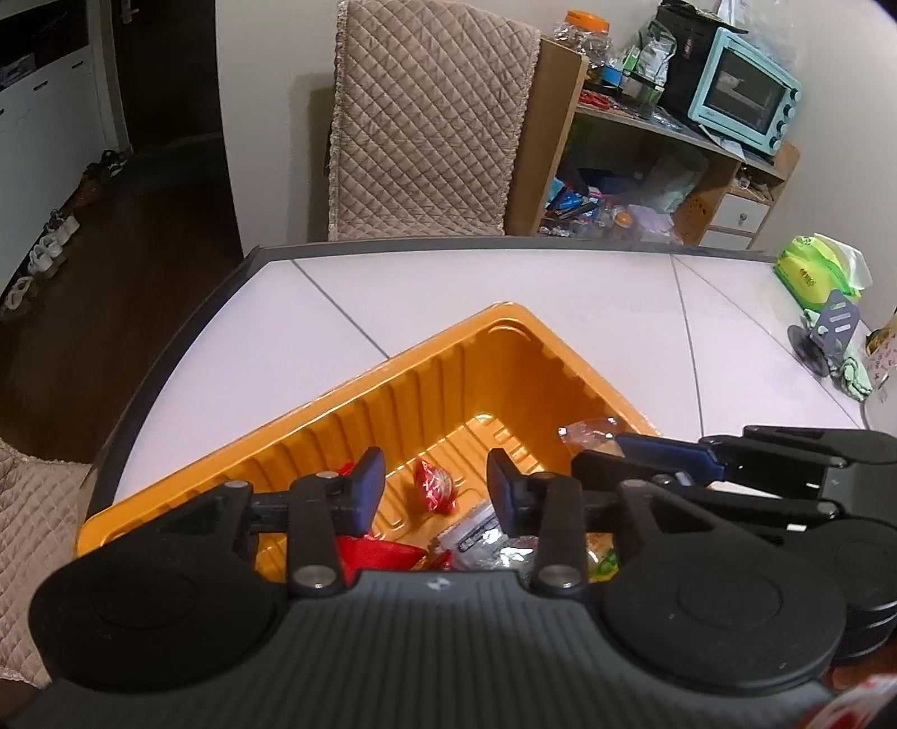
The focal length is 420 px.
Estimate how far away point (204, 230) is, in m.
1.498
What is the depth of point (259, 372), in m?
0.273
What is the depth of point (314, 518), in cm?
7.9
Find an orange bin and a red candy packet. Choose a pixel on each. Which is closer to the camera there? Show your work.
Orange bin: pixel (496, 381), depth ≈ 25.6 cm
Red candy packet: pixel (434, 481), depth ≈ 22.7 cm
Comparison: 22.7 < 25.6
Closer: red candy packet
